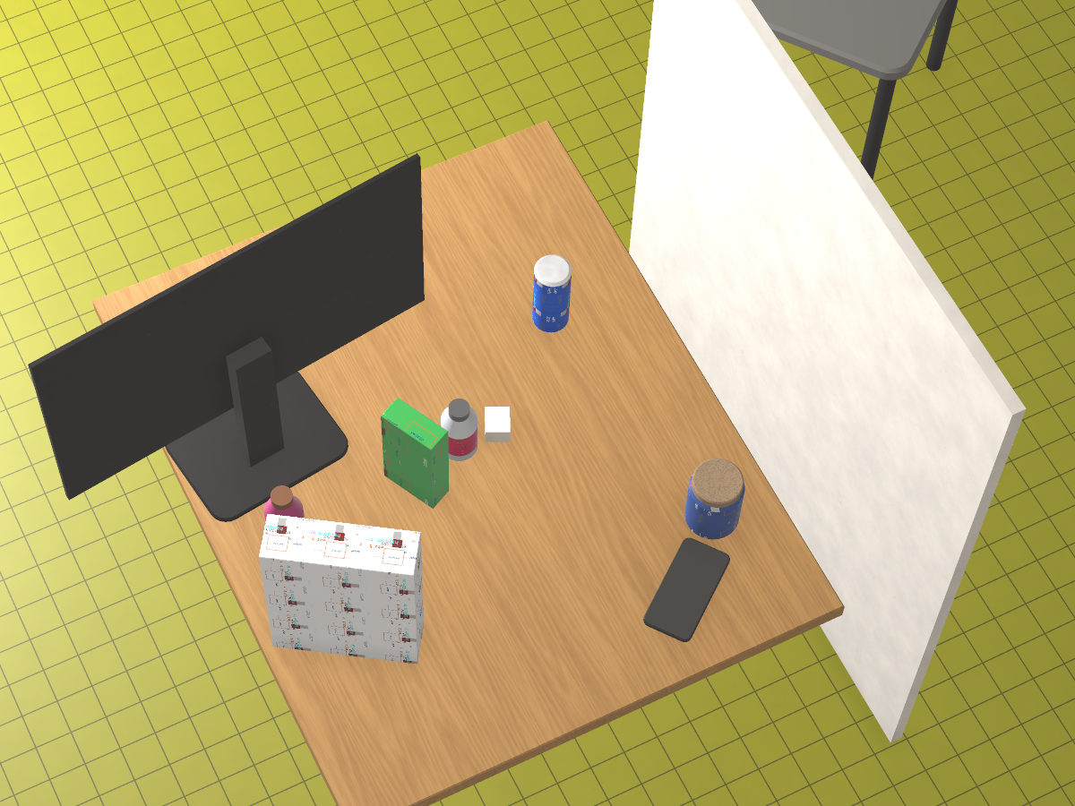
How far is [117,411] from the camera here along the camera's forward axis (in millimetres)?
3376

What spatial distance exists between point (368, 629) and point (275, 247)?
0.53 metres

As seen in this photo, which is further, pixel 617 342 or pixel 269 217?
pixel 269 217

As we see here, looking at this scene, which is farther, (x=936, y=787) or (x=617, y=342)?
(x=936, y=787)

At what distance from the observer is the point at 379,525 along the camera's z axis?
3627 mm

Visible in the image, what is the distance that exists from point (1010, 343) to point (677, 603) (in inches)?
48.83

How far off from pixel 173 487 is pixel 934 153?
150.4 cm

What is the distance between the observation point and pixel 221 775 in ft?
13.60

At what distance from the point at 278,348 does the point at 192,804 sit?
95.7 cm

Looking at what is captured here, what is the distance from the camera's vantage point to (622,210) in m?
4.69

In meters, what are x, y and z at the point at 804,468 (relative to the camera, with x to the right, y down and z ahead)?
(0.413, 0.102, 4.062)

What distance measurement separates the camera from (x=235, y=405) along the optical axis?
3535 millimetres

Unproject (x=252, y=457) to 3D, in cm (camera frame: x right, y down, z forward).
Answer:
(-39.5, 7.5, 363.5)

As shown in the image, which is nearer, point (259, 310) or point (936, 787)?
point (259, 310)

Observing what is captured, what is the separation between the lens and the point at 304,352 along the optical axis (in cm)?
355.1

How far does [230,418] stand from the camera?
3693mm

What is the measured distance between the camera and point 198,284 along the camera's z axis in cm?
325.5
